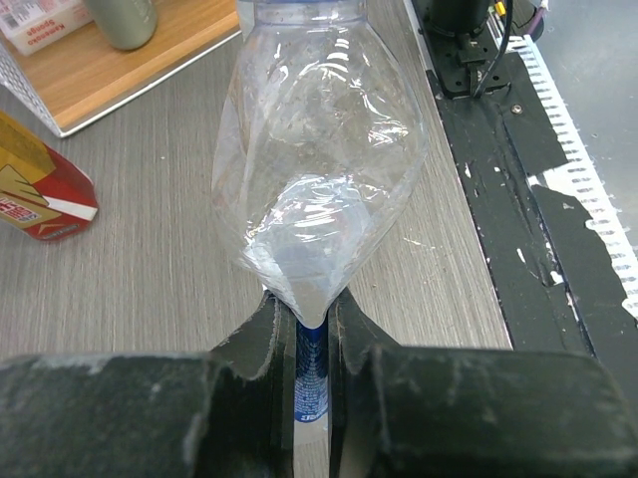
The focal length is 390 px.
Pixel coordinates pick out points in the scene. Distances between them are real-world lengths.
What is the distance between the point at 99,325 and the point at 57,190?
4.74 inches

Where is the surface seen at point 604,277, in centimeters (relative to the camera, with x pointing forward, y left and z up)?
(33.1, -24.3, -3.1)

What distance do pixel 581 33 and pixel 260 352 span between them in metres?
0.533

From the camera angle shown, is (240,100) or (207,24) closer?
(240,100)

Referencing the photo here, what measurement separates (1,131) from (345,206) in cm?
30.6

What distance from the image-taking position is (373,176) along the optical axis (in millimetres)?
103

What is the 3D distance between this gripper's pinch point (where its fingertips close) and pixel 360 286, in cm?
19.8

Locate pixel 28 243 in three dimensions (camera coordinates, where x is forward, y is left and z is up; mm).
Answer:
(373, 281, -2)

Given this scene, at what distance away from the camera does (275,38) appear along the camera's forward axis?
0.093 meters

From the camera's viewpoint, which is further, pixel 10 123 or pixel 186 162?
pixel 186 162

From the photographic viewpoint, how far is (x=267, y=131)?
0.319 ft

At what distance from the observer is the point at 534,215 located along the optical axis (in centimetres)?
35.8

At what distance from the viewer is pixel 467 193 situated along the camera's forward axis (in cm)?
37.0

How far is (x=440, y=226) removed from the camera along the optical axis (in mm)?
359

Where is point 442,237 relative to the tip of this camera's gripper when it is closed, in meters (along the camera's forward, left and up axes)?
(0.206, -0.114, 0.022)

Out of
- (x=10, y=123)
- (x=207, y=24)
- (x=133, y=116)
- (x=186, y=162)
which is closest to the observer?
(x=10, y=123)

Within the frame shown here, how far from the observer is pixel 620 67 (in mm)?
413

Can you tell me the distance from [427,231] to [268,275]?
0.283 m

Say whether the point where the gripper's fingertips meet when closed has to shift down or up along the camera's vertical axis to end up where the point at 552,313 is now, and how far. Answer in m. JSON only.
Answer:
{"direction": "down", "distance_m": 0.042}

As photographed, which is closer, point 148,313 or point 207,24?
point 148,313

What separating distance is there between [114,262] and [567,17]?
55.6 centimetres

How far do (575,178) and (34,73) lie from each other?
584 millimetres

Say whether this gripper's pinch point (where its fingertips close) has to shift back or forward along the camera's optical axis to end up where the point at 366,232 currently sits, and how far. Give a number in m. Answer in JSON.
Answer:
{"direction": "back", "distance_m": 0.047}

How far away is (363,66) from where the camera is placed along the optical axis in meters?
0.100

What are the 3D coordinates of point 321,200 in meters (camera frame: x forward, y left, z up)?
(0.098, 0.000, 0.010)

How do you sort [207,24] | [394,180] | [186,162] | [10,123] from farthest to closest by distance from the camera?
[207,24] > [186,162] > [10,123] > [394,180]

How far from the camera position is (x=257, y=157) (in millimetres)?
97
